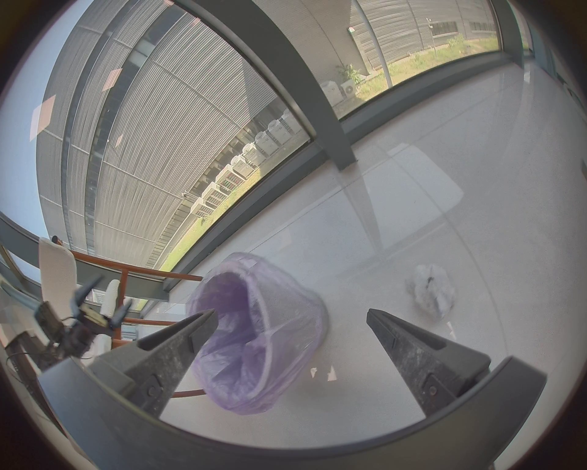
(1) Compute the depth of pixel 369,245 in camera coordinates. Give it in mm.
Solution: ~350 millimeters.
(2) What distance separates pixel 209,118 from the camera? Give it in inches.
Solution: ~14.6 inches.
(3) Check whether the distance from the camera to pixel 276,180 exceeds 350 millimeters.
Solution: Yes.
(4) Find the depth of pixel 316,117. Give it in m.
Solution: ~0.297 meters.
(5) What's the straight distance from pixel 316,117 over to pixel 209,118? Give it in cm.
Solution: ~32.1 centimeters.
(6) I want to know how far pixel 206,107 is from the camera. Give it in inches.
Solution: ~13.4 inches.
